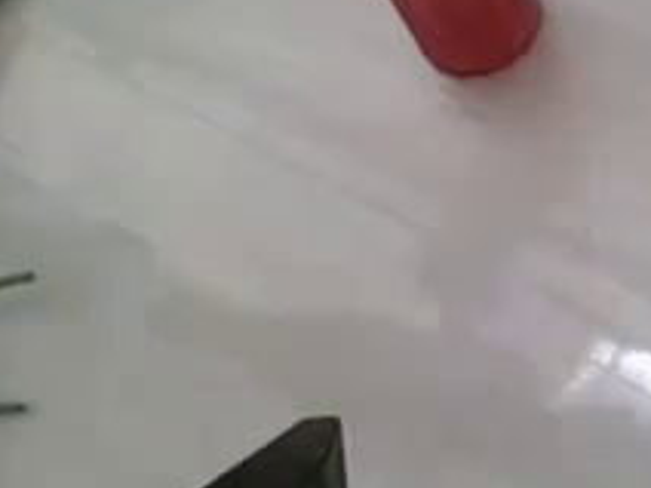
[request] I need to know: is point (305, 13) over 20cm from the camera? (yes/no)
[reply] yes
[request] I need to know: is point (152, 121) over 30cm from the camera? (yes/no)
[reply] yes
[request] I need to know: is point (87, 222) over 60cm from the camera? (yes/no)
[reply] no
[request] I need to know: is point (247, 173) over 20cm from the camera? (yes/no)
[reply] yes
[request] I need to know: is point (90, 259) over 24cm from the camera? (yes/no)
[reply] yes
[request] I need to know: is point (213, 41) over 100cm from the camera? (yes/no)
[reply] no
